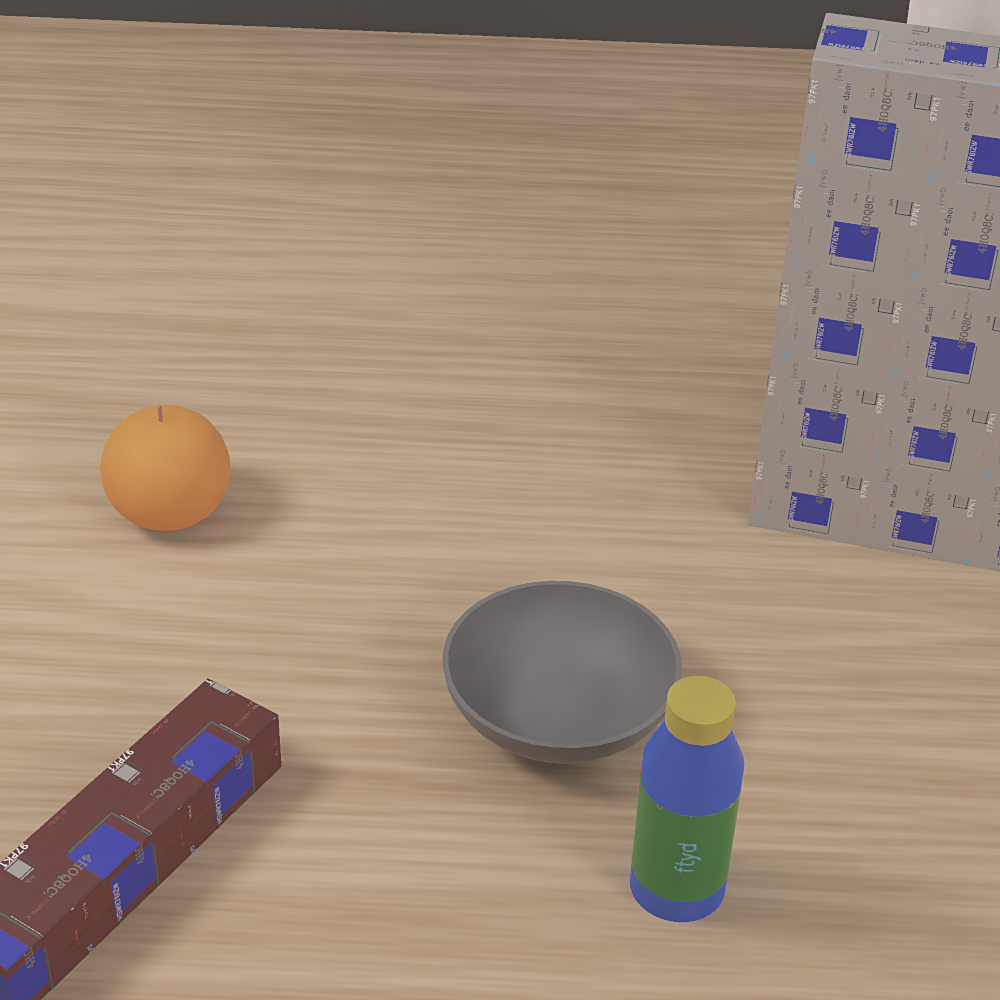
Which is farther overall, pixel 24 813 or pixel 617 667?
pixel 617 667

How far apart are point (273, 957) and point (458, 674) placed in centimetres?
18.6

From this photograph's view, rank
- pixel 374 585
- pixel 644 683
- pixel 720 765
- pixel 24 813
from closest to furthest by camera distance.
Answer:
pixel 720 765, pixel 24 813, pixel 644 683, pixel 374 585

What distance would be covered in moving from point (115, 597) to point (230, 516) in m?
0.091

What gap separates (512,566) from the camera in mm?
1128

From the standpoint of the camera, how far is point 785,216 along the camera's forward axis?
1.432 meters

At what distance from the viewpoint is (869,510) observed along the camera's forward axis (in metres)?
1.132

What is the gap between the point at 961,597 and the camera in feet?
3.668

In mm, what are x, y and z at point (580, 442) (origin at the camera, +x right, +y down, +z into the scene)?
(49, -35, 1219)

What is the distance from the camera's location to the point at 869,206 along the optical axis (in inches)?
39.92

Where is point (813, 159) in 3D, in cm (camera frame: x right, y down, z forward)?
(15.8, -17.2, 100.6)

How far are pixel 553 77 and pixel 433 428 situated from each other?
0.473 meters

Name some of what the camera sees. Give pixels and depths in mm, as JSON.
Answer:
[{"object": "bottle", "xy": [688, 804], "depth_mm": 883}]

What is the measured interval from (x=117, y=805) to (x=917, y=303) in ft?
1.574

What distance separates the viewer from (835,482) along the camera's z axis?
1.126 metres

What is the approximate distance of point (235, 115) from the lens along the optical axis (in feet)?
5.001

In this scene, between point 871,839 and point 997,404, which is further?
point 997,404

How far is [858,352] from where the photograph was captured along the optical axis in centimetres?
106.9
